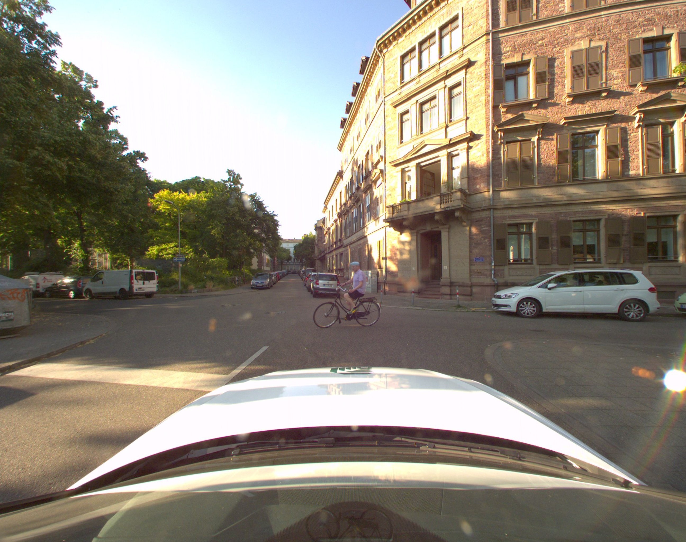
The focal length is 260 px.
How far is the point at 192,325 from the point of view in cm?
749

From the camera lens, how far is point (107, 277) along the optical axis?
17.0 metres

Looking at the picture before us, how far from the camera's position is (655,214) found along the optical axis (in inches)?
436

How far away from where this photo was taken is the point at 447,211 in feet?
43.2

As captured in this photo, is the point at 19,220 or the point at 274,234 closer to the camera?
the point at 19,220

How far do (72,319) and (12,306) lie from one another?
10.6ft

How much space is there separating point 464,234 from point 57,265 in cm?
3825

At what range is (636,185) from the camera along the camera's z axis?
11242 mm

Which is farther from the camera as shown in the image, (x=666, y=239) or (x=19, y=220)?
(x=19, y=220)

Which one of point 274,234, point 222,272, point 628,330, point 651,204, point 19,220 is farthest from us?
point 274,234

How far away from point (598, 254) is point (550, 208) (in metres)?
3.00

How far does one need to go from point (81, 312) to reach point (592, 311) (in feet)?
64.2

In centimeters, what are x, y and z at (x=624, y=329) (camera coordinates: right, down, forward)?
(716, 154, 664)

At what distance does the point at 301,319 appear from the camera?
805cm

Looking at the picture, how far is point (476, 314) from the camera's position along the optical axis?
9.43 m

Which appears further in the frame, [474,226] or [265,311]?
[474,226]

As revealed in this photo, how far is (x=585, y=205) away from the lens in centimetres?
1165

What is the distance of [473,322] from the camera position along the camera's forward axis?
766cm

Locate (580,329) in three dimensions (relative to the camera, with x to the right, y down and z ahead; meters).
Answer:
(5.99, 1.54, 6.63)

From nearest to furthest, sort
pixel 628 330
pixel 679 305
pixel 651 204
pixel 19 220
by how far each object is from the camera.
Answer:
pixel 628 330 < pixel 679 305 < pixel 651 204 < pixel 19 220

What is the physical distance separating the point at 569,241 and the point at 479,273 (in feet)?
13.0

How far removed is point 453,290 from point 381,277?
18.0 ft

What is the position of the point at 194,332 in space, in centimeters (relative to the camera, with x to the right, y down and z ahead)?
(-387, 158, 651)
